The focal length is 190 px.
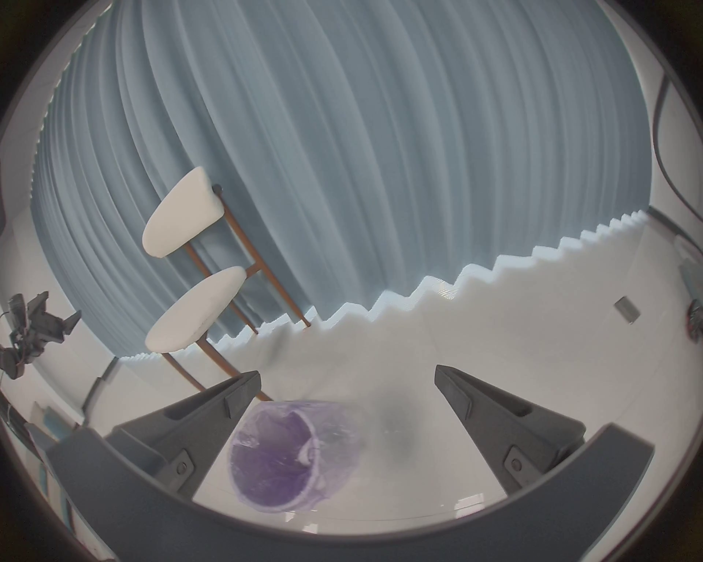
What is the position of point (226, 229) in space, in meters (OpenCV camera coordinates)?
(-0.543, -0.225, 0.727)

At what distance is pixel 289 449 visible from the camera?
34.4cm

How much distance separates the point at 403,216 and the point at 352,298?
0.41 meters

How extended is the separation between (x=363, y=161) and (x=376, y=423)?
2.505 ft

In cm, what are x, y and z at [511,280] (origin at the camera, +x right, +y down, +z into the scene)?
(68.8, -0.1, 66.5)

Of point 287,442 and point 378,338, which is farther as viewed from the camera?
point 378,338

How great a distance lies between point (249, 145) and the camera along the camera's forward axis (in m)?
0.48

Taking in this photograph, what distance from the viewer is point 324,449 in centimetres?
27.2

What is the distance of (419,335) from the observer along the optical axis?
0.66 meters

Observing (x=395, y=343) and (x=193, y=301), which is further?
(x=395, y=343)

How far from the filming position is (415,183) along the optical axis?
23.21 inches

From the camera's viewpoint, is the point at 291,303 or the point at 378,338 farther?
the point at 291,303

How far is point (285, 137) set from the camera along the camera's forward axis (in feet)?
1.52

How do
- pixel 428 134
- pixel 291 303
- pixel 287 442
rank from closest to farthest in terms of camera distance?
pixel 287 442
pixel 428 134
pixel 291 303

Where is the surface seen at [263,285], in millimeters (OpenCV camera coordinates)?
(-418, 23, 858)

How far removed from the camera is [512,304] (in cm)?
58.4

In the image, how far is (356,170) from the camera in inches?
21.52

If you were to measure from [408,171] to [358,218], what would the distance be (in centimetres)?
24.2

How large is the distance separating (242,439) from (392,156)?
2.793 feet

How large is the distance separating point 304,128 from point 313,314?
79.0cm

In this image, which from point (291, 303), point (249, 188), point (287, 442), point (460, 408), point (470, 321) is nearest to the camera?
point (460, 408)

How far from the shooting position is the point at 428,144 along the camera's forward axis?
46.9 cm

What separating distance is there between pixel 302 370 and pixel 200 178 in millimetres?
744
